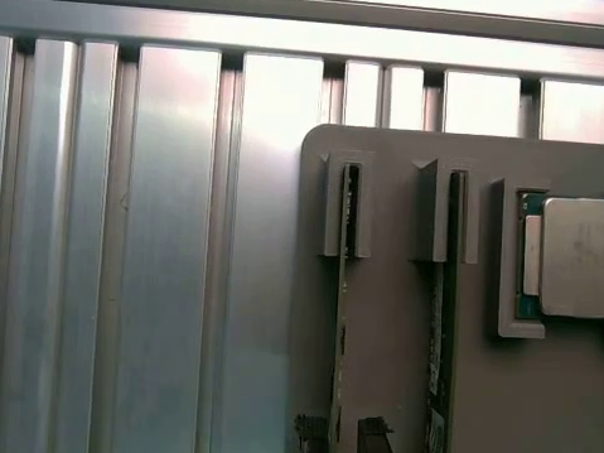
Could you work out the distance between the surface at <95, 119> and the surface at <29, 232>? Reply in plain English.
Answer:
Straight line: 5 centimeters.
Can you tell how far the surface at <464, 183> is from the camera? Reply in plain English.
Answer:
Maybe 16 centimeters.
How far would I have to move to get from the surface at <362, 157> to the surface at <122, 381> in a straight line? Reply in plain English.
Answer:
Estimated: 12 centimeters.
Give me the depth of the surface at <362, 157>. Reply in plain English.
Answer:
I'd say 17 centimeters.
Find out if the surface at <49, 29> is farther than 10 centimeters from the camera
Write 1 for yes and 0 for no.
Answer:
1
At what distance from the camera does the surface at <95, 119> appear? Reply in plain English.
Answer:
Roughly 19 centimeters.
